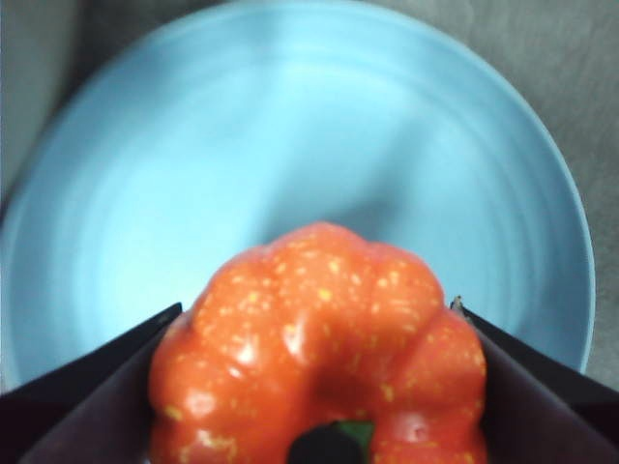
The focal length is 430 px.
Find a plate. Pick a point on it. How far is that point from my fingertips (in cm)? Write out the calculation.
Where the fingertips would meet: at (316, 314), depth ≈ 13.4 cm
Plate: at (291, 127), depth ≈ 17.7 cm
Ahead = object depth - fingertip depth = 17.7 - 13.4 = 4.3 cm
Right of the fingertips ≈ -1.0 cm
Down from the fingertips ≈ -6.8 cm
Straight-line distance = sqrt(ahead^2 + right^2 + down^2) = sqrt(4.3^2 + (-1.0)^2 + (-6.8)^2) = 8.1 cm
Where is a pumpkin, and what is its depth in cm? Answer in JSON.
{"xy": [319, 349], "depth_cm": 8.2}
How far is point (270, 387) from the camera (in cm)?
8.0
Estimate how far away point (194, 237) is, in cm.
17.5
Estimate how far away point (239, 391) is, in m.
0.079
